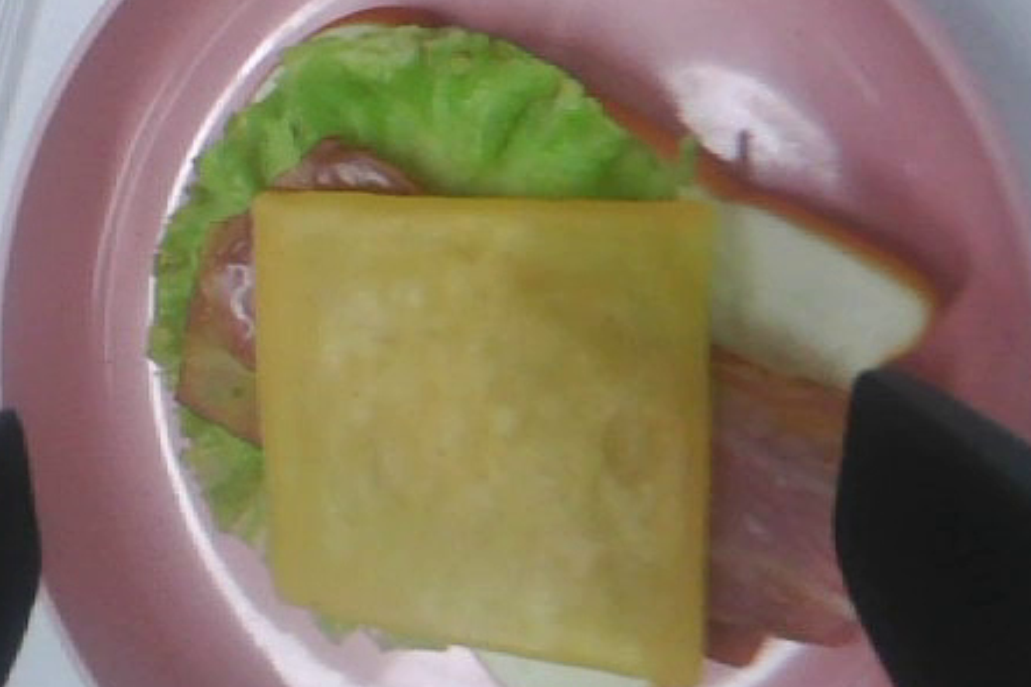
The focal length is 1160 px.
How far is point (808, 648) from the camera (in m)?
0.21
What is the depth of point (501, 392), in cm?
20.7
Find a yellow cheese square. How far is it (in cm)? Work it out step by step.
Position in the image: (485, 366)
Edges: (474, 646), (484, 199)
Size in pixels = √((484 − 474)² + (646 − 199)²) = 447 px
Actual size ≈ 8.2 cm
Depth = focal length × actual size ÷ size in pixels = 1160 × 8.2 ÷ 447 = 21.3 cm
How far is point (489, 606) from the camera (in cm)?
21.1
